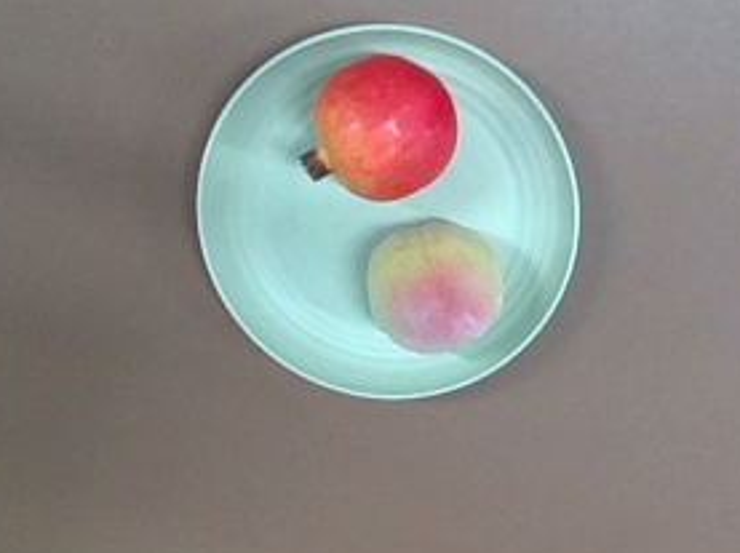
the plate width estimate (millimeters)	225
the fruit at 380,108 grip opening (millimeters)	78
